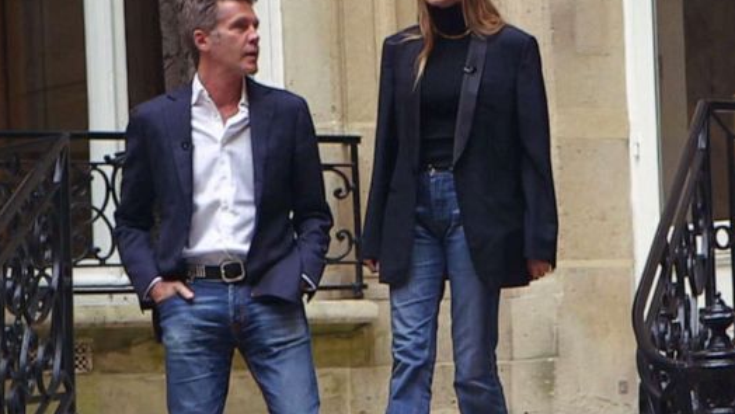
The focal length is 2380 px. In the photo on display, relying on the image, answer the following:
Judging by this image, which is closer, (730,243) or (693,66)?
(730,243)

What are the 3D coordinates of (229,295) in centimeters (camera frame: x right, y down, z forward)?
(-40, 26, 701)

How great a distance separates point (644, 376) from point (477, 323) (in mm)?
686

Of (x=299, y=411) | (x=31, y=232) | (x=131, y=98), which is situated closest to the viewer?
(x=299, y=411)

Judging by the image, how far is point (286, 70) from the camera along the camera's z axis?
9.75m

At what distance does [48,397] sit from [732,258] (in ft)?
7.79

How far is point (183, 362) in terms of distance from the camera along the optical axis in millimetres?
7018

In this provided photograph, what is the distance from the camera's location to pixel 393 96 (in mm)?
7286

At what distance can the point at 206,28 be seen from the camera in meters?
7.07

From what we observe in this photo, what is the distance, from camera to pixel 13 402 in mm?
7945

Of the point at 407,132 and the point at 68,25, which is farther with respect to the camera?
the point at 68,25

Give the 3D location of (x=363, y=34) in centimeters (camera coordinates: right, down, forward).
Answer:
(-1, -69, 959)

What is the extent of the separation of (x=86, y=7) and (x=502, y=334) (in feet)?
7.95

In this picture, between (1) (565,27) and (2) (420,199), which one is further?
(1) (565,27)

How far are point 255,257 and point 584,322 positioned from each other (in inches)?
101

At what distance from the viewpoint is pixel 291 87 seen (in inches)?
382

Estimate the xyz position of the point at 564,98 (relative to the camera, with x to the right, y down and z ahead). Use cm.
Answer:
(77, -42, 928)

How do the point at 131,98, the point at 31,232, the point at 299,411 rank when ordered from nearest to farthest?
the point at 299,411, the point at 31,232, the point at 131,98

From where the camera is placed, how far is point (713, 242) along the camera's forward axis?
726 centimetres

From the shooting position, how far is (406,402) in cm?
713

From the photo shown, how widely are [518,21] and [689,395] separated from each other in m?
3.36

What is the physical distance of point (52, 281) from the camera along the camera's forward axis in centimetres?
833

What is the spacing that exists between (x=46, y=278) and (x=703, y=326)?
261 centimetres
